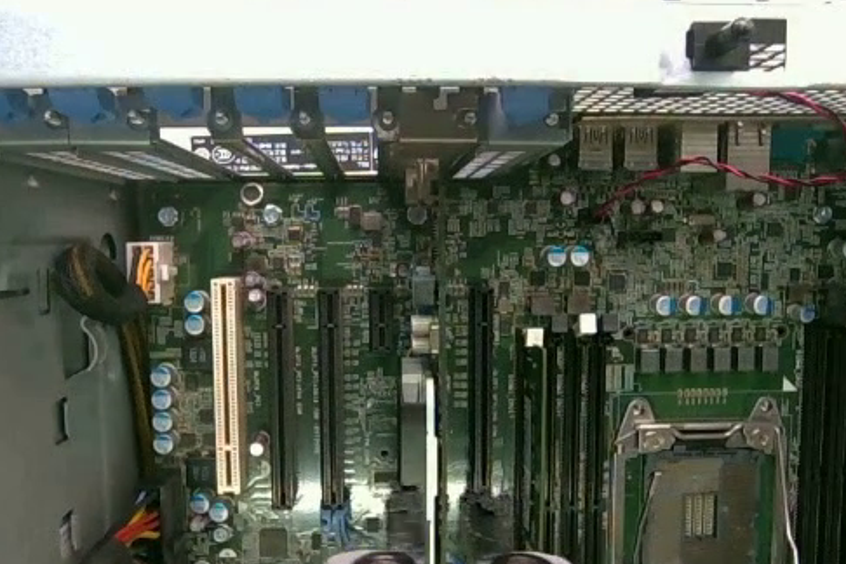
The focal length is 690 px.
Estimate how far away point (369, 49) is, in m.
0.127
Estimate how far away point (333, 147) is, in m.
0.192
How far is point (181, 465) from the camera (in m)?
0.282
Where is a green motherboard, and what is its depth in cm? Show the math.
Pixel: (490, 369)
Opposite edges: (162, 452), (800, 405)
Apparent size = √((800 - 162)² + (452 - 405)²) = 640 px
Actual size ≈ 26.9 cm
Distance = focal length · actual size / apparent size = 690 · 26.9 / 640 = 29.0 cm
